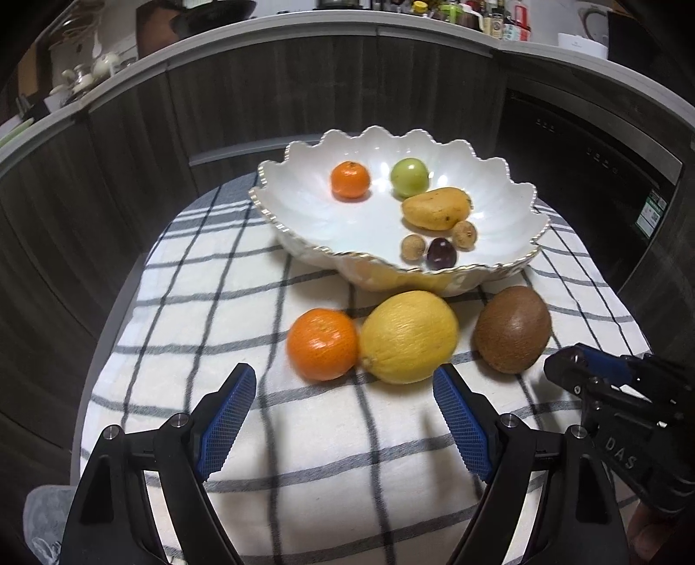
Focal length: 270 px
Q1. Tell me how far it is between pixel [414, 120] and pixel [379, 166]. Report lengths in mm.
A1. 506 millimeters

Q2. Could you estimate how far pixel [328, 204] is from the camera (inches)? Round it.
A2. 12 inches

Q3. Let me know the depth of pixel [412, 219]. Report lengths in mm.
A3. 248 millimeters

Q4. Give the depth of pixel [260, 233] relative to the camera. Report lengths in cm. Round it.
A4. 28 centimeters

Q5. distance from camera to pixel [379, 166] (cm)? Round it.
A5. 32 centimeters

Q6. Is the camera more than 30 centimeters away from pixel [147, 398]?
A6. No

